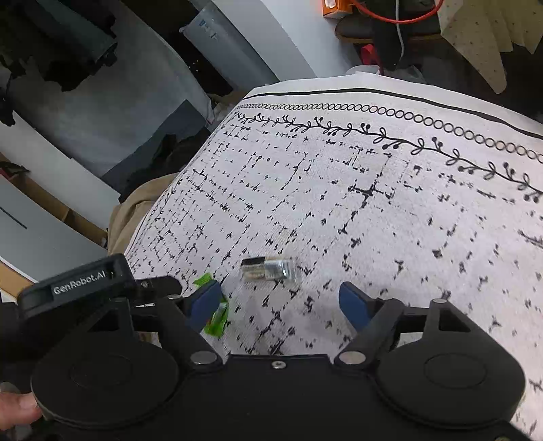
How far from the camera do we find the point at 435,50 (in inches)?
16.99

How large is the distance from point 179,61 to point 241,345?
6.621 ft

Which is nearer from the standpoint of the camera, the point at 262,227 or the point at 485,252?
the point at 485,252

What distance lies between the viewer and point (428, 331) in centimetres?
6.5

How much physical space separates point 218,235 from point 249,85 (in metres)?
1.36

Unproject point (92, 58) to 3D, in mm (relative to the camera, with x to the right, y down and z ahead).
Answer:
(-884, -776, 745)

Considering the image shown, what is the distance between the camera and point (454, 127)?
18.1cm

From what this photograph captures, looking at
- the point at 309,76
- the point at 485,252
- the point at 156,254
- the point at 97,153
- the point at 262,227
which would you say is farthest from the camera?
the point at 97,153

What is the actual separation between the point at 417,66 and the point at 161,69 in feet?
5.71

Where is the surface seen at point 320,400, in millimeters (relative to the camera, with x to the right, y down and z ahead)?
(9, 38, 44)

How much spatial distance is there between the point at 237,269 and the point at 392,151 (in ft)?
0.64

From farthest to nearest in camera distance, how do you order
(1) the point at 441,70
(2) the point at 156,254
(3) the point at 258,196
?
(1) the point at 441,70 → (2) the point at 156,254 → (3) the point at 258,196

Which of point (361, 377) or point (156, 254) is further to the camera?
point (156, 254)

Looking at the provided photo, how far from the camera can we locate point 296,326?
0.19 metres

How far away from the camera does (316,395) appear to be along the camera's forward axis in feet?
0.15

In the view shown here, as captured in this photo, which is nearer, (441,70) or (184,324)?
(184,324)

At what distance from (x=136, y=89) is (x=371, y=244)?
1953 millimetres

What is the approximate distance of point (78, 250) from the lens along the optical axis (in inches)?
44.31

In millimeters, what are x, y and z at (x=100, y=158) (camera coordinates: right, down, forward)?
(-1323, -477, 1488)

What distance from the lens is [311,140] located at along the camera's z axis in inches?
11.49

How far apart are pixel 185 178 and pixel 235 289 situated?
286 mm

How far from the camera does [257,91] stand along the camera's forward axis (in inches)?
18.74

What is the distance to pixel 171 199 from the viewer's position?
0.45m
